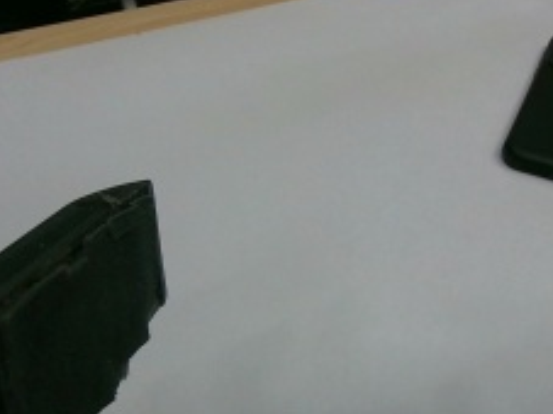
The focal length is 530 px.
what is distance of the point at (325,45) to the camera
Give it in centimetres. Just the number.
37.7
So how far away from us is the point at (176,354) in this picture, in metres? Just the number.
0.204
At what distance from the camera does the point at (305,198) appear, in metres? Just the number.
0.259
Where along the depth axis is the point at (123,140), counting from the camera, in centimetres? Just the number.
30.6
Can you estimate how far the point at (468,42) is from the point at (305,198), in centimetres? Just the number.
20.2
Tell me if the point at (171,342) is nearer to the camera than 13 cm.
No.
